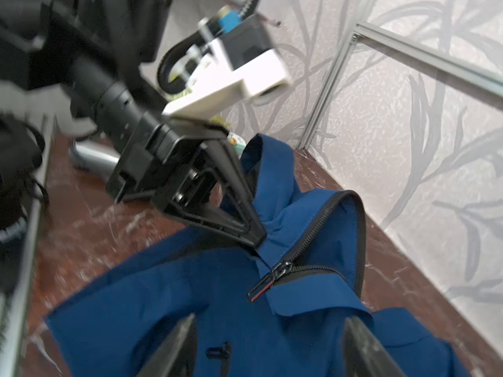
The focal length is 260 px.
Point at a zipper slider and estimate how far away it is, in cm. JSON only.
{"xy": [282, 267], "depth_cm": 18.8}
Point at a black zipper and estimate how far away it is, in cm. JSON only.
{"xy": [214, 352], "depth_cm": 27.5}
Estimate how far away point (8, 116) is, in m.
0.302
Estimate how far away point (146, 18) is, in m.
0.187
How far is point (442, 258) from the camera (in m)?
0.619
